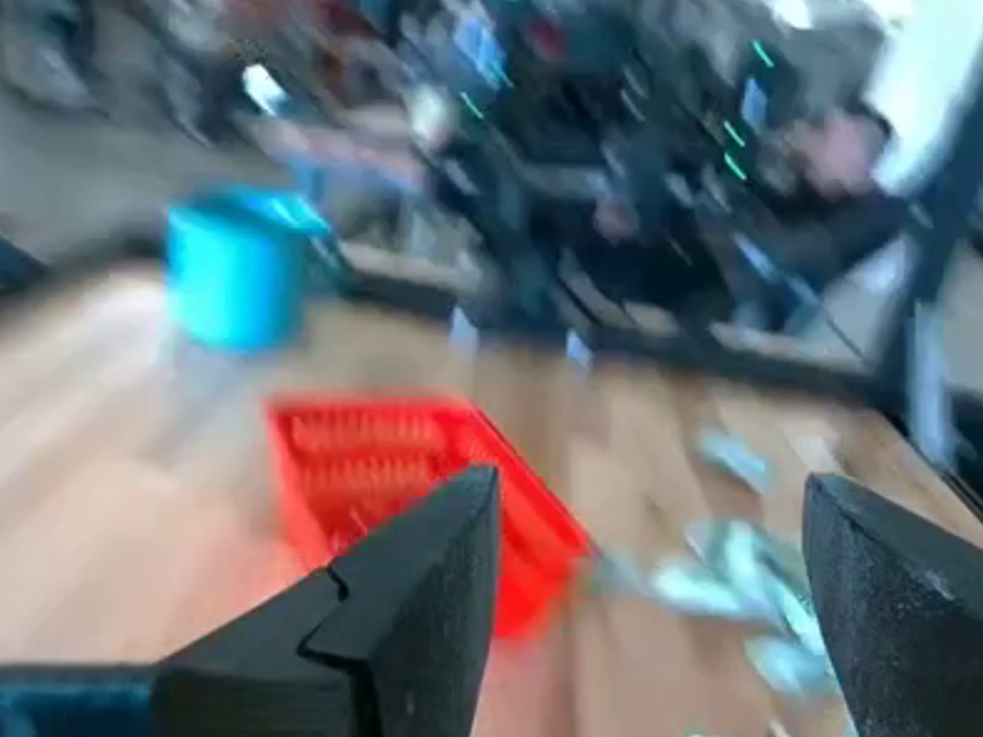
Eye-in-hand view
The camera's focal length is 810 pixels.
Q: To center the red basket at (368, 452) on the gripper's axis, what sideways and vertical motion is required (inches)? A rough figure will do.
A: Left: 5 inches, then down: 5 inches
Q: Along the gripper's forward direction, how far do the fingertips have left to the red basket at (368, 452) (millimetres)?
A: 297 millimetres
